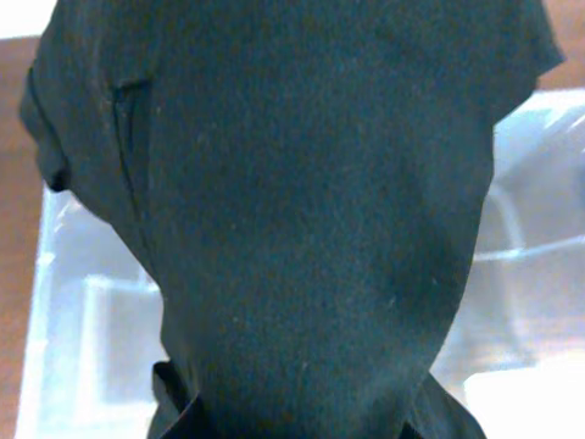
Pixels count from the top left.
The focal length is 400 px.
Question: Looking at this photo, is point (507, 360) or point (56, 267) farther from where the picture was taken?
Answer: point (507, 360)

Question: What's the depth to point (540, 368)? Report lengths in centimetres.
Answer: 34.0 cm

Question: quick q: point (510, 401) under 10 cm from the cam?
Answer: no

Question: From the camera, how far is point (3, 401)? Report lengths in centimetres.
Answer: 33.6 cm

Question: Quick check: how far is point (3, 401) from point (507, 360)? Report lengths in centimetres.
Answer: 43.7 cm

